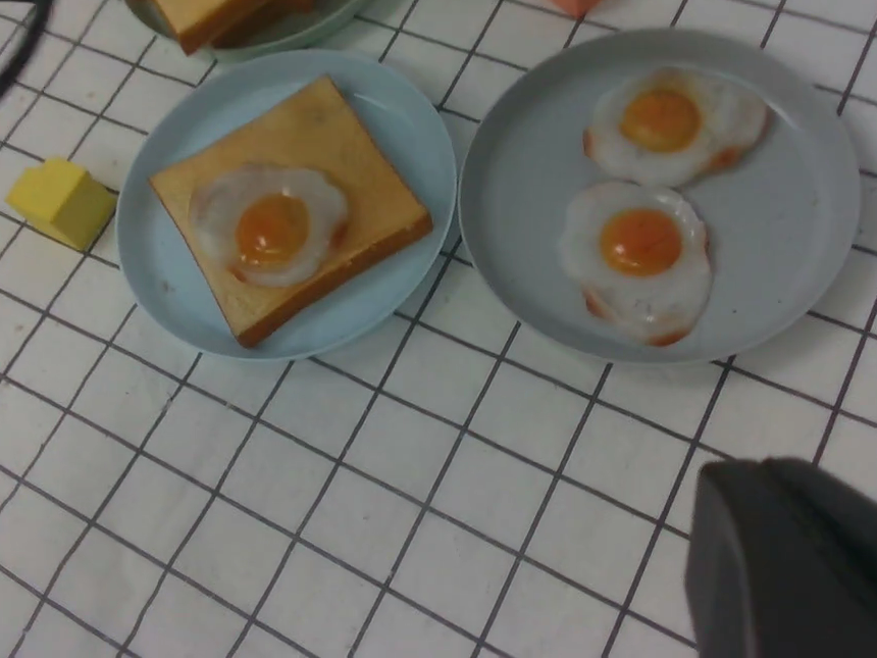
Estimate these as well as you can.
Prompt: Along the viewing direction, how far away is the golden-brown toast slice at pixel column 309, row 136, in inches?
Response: 19.6 inches

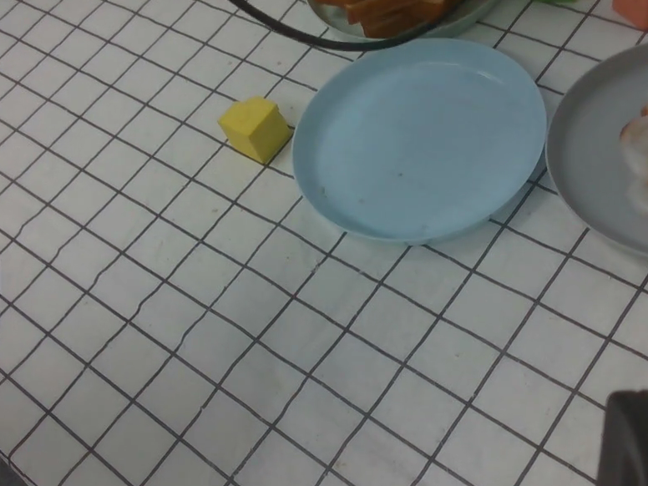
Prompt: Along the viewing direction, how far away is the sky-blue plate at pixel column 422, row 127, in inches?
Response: 22.5 inches

